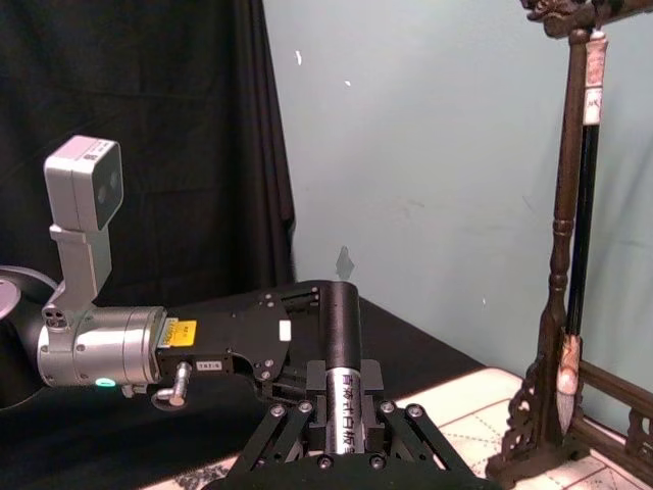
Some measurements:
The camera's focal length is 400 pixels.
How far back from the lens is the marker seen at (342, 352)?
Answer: 15.6 centimetres
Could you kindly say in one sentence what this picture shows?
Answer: Two robot grippers meet at a black and silver-white cylinder beside a wooden stand with a hanging brush.
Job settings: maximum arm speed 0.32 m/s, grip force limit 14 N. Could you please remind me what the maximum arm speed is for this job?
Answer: 0.32 m/s
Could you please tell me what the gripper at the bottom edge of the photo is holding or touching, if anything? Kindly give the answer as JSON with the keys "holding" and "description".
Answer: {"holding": true, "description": "a cylindrical object with a black upper part and a silver-white lower part printed with dark characters"}
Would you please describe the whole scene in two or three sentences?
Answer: A gripper at the bottom of the view has its jaws around an upright black and silver-white cylinder, which a second robot arm on the left is also reaching with its own black gripper. On the right, a large brush hangs from a carved dark wooden stand. Behind them are a black curtain and a pale wall, with black cloth and a light, line-marked sheet or mat on the surface below.
